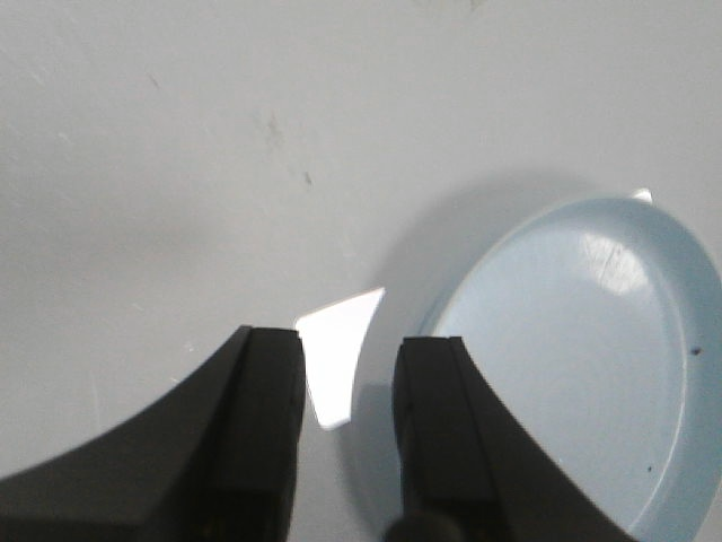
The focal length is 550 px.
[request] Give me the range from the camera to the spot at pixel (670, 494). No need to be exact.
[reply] Approx. 0.28 meters
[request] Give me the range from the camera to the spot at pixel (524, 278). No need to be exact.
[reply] Approx. 0.22 meters
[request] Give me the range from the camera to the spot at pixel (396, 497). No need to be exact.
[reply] Approx. 0.21 meters
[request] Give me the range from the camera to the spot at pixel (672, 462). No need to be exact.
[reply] Approx. 0.28 meters
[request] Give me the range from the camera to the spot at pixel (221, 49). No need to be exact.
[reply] Approx. 0.16 meters
